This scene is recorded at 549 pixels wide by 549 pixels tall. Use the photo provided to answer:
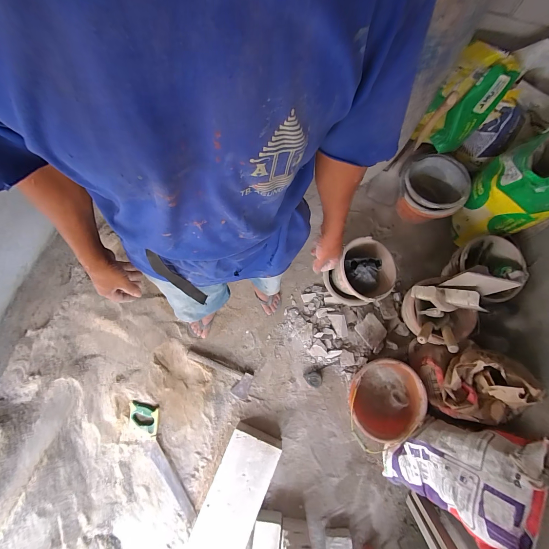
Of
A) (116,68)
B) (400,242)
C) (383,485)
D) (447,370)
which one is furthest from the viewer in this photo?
(400,242)

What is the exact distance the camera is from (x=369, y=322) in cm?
117.6

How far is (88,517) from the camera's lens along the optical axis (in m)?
1.093

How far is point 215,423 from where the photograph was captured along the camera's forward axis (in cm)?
117.0

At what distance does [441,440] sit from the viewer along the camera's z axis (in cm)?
90.1

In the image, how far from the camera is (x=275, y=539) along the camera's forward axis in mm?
1021

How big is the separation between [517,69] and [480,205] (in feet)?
1.608

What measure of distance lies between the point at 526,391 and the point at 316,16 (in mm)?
997

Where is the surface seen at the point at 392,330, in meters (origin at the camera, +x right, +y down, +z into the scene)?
(0.542, 0.258, 1.252)

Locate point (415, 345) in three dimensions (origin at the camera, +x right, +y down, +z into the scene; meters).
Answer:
(0.615, 0.312, 1.193)

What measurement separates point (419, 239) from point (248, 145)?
140.6 cm

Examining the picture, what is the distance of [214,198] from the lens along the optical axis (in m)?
0.286

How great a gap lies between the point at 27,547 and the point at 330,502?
1.154m

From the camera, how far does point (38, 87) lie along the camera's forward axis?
163 mm

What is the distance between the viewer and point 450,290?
37.22 inches

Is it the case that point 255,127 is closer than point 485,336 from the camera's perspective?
Yes

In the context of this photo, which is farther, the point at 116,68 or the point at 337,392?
the point at 337,392

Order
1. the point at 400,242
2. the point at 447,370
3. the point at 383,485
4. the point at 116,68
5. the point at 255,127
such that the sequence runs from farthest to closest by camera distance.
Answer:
1. the point at 400,242
2. the point at 383,485
3. the point at 447,370
4. the point at 255,127
5. the point at 116,68

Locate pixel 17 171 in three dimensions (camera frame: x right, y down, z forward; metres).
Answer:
(-0.269, -0.108, 0.286)

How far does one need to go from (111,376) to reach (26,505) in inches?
20.90

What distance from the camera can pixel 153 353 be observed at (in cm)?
117.3

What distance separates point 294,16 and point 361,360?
4.024ft

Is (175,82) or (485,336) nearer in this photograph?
(175,82)
